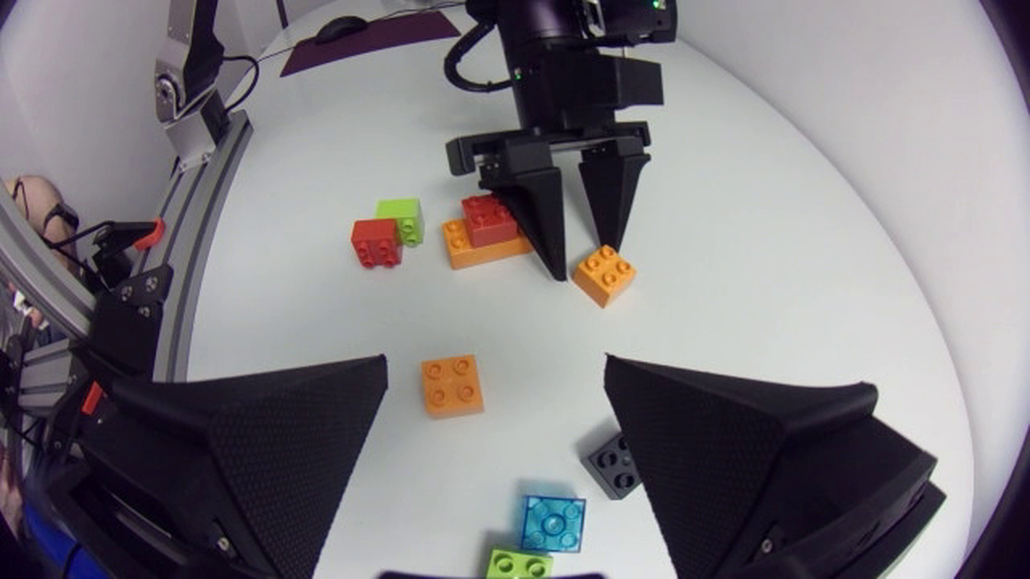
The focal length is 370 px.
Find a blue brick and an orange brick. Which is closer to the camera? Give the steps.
Blue brick: at (552, 523), depth ≈ 15.2 cm
Orange brick: at (448, 375), depth ≈ 19.9 cm
Depths: 15.2 < 19.9
Closer: blue brick
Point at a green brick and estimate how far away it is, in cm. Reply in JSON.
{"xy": [512, 563], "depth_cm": 13.8}
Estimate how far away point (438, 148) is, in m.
0.354
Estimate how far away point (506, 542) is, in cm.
16.0
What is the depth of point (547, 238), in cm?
22.5
